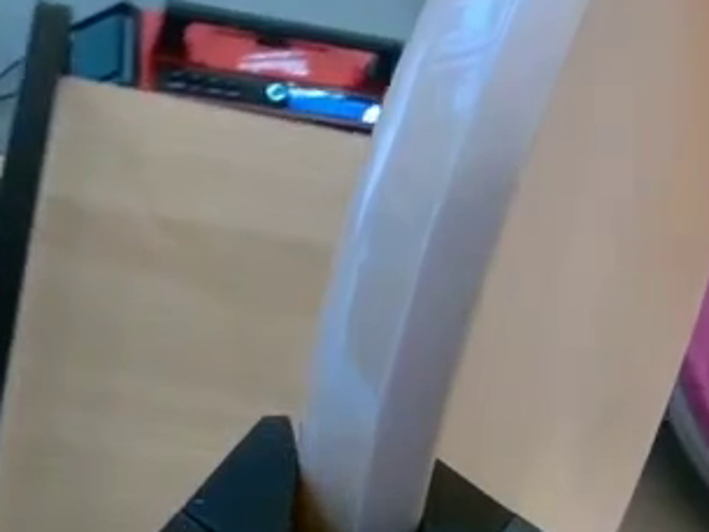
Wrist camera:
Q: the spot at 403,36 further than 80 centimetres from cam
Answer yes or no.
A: Yes
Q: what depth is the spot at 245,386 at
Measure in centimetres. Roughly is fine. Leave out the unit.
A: 24
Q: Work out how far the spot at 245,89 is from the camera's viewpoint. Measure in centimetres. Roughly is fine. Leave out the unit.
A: 105
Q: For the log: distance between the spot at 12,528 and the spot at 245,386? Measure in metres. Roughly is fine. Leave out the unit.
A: 0.08
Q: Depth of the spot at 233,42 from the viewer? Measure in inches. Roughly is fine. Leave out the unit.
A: 42
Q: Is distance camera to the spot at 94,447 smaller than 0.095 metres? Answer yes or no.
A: No
